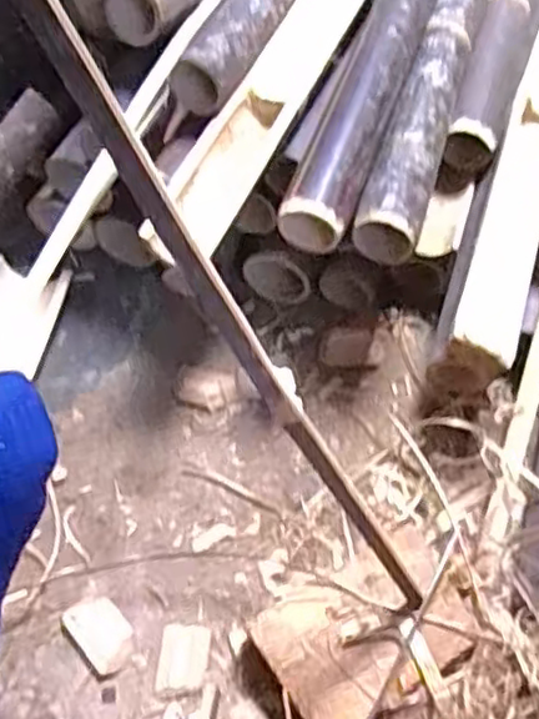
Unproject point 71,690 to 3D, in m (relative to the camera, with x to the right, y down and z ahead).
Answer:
(-0.162, 0.273, 0.705)

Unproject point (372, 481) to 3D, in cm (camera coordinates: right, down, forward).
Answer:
(10.0, 11.7, 78.4)

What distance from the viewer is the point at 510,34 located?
91.8cm

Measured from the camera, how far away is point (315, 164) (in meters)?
0.721

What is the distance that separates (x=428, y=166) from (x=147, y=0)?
30.1 centimetres

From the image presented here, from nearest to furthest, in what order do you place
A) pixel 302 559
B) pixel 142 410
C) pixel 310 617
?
pixel 310 617, pixel 302 559, pixel 142 410

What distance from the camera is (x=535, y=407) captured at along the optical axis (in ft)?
2.516

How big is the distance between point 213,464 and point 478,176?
16.34 inches

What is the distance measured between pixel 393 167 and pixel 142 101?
23.6cm

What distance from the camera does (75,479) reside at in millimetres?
798

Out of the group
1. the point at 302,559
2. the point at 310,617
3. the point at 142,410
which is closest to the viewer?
the point at 310,617

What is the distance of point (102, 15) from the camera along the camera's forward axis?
2.547 ft

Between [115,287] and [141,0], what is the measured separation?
11.62 inches

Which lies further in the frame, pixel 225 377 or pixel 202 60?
pixel 225 377

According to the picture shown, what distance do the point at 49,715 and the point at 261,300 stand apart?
16.81 inches

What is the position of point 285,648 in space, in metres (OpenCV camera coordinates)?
(0.014, 0.232, 0.668)

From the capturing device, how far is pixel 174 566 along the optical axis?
2.458 feet

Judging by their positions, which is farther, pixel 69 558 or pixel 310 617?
pixel 69 558

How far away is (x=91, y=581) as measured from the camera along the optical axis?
0.739m

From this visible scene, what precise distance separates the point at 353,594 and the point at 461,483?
0.160m

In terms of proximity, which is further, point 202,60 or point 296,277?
point 296,277

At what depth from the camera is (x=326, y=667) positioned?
0.665 meters

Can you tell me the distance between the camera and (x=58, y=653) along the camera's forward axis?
2.357ft
